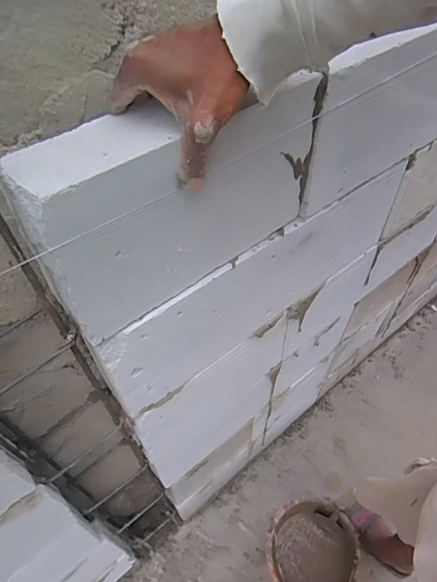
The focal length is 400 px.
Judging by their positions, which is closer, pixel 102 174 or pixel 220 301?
pixel 102 174

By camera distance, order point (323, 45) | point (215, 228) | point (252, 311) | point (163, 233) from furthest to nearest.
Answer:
point (252, 311) > point (215, 228) > point (163, 233) > point (323, 45)

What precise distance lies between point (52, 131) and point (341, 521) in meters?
1.178

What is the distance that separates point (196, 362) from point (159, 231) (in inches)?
11.15

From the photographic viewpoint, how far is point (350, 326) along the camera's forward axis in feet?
3.729

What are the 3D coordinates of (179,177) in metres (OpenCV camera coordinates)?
(-0.036, -0.104, 0.374)

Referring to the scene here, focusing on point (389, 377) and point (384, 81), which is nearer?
point (384, 81)

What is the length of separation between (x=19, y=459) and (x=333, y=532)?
98.0 cm

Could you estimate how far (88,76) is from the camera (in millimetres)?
375

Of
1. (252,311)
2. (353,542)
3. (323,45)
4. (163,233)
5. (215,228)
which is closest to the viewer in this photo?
(323,45)

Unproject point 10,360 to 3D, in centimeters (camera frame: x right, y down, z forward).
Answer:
(-27.1, 9.2, 52.8)

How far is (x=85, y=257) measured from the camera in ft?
1.193

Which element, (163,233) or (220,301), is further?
(220,301)

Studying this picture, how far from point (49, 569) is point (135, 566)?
52.9 cm

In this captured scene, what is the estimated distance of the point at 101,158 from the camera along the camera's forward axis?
0.334m

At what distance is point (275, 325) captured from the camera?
74.5 centimetres

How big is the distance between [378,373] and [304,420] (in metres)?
0.364

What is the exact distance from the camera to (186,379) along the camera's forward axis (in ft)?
2.112

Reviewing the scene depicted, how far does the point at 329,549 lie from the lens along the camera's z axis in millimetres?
1106

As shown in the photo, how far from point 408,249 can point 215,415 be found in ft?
2.088

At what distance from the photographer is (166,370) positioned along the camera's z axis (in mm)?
589

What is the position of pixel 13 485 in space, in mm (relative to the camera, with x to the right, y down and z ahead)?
(-258, 246, 505)

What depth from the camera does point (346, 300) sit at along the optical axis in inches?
36.77
